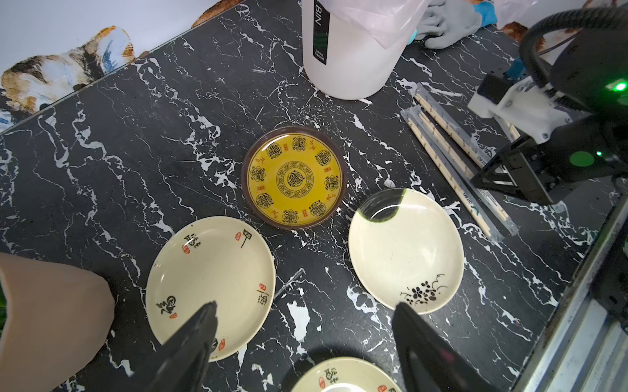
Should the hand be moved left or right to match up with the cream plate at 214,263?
left
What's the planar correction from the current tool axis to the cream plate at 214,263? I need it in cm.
11.6 centimetres to the left and 11.1 centimetres down
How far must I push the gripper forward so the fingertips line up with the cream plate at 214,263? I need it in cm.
14.5 centimetres
